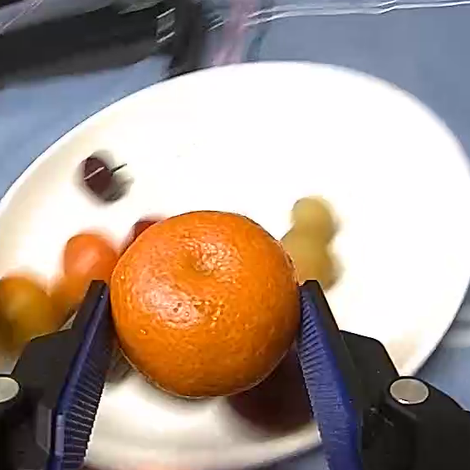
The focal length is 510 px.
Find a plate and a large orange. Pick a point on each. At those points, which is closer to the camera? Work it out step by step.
Plate: pixel (247, 140), depth ≈ 32.0 cm
Large orange: pixel (205, 305), depth ≈ 10.4 cm
Comparison: 10.4 < 32.0
Answer: large orange
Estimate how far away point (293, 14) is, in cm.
45.1
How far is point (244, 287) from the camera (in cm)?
10.6
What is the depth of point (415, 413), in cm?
6.9
